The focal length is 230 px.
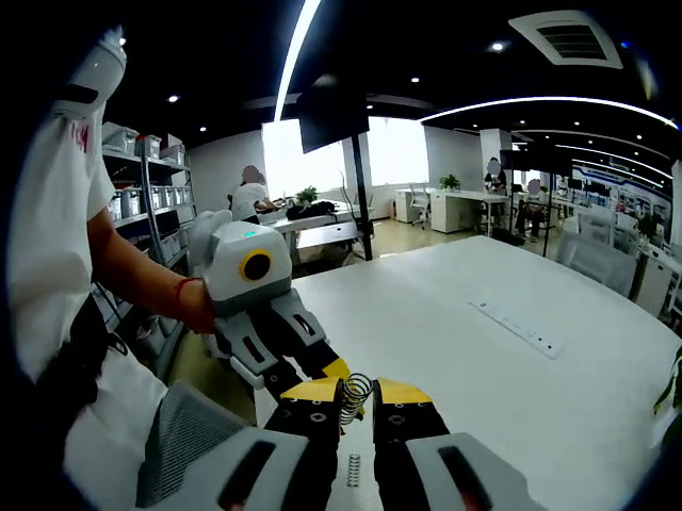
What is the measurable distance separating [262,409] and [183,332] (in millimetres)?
2042

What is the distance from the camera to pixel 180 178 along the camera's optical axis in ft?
8.270

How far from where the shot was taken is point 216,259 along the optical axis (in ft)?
0.462

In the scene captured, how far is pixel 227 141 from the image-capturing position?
3392mm

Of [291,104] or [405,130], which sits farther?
[405,130]

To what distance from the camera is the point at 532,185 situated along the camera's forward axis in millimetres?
3182

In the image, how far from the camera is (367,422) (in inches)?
11.88

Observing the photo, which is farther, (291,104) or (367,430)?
(291,104)

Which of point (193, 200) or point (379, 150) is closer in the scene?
point (193, 200)

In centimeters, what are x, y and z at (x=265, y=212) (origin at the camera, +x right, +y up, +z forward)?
(-107.9, 76.9, 265.2)

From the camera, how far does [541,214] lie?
125.71 inches

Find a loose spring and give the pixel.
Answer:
[354, 470]

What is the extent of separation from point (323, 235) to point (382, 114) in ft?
15.499

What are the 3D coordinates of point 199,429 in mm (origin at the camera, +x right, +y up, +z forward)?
(-214, -221, 208)

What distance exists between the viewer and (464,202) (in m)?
3.679

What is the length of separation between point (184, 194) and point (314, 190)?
1.859 metres

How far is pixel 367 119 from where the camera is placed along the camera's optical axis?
663 millimetres

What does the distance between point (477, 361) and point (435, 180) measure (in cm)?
568.0
